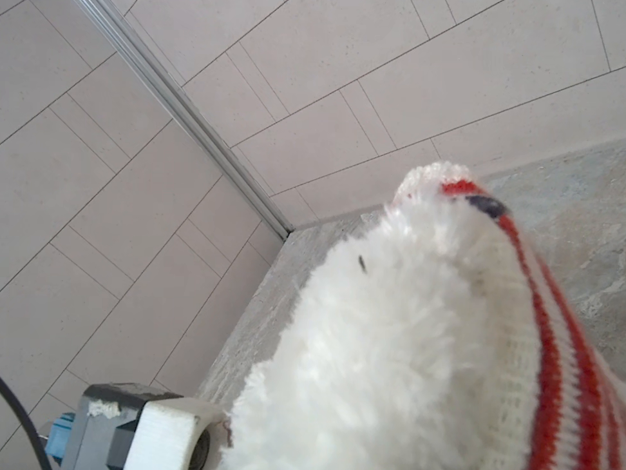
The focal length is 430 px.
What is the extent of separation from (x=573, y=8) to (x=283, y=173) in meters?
0.530

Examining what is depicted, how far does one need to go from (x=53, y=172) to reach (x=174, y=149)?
0.201 m

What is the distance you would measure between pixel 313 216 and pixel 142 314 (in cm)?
36.2

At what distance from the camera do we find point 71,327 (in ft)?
2.230

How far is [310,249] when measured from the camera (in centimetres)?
81.4

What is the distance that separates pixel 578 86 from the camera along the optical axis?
1.675 feet

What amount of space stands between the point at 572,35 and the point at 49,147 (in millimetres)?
733

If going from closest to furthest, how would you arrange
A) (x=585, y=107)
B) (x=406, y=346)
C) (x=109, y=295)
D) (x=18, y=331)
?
1. (x=406, y=346)
2. (x=585, y=107)
3. (x=18, y=331)
4. (x=109, y=295)

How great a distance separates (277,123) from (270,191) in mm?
167

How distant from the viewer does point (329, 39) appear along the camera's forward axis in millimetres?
626

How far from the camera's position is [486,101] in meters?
0.576

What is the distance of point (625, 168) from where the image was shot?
0.468m

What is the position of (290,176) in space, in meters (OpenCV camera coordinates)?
(-0.042, -0.100, 0.854)

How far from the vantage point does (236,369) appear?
681 mm

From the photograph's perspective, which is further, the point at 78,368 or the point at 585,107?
the point at 78,368

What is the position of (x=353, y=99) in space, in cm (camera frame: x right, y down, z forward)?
(6.3, -18.9, 67.1)

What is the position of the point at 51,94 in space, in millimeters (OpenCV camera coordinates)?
(-404, -202, 714)

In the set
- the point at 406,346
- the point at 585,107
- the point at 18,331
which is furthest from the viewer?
the point at 18,331

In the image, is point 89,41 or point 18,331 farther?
point 89,41

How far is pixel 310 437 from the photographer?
74 mm

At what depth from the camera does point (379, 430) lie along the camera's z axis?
7.1 cm

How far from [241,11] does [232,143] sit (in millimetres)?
253
